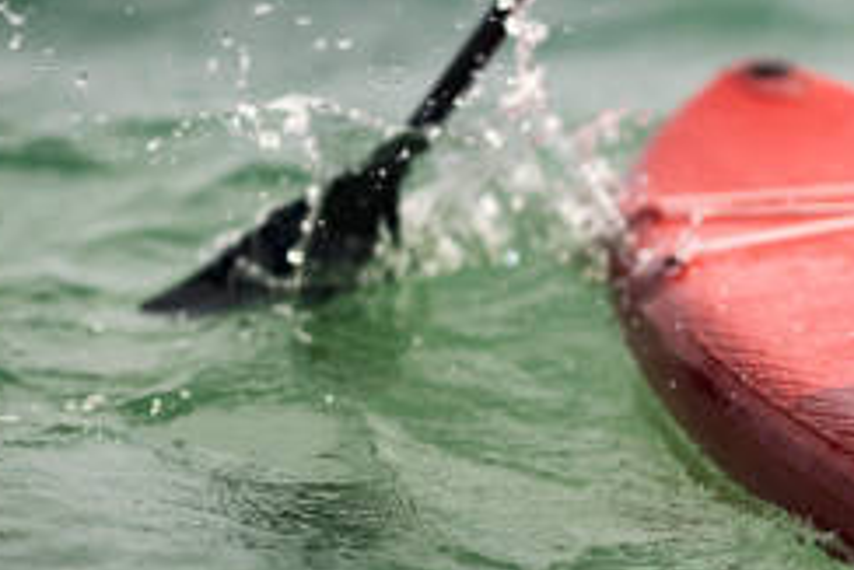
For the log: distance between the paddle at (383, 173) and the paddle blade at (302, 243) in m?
0.13 m
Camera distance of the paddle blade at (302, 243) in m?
2.12 m
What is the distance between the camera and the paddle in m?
2.08 m
